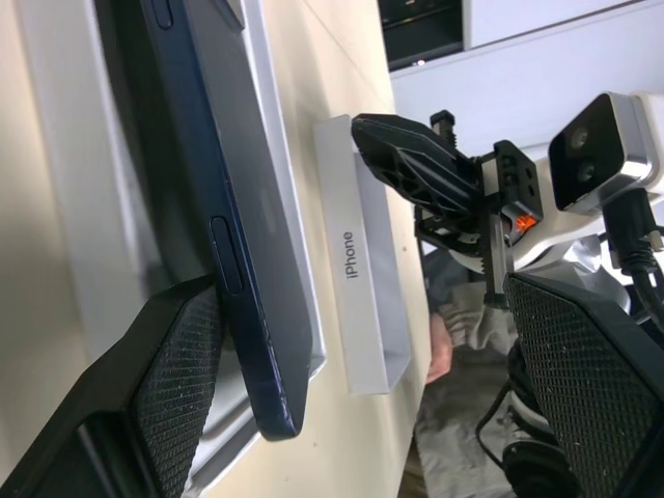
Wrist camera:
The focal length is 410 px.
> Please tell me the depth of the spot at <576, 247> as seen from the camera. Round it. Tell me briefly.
The spot at <576, 247> is at a depth of 25 cm.
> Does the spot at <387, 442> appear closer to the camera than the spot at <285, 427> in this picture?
no
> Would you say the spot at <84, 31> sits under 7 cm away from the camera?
no
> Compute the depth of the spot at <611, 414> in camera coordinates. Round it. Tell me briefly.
Measured from the camera, the spot at <611, 414> is 6 cm away.
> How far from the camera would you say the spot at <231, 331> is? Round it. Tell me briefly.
The estimated depth of the spot at <231, 331> from the camera is 9 cm.
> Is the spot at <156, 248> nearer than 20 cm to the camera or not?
yes
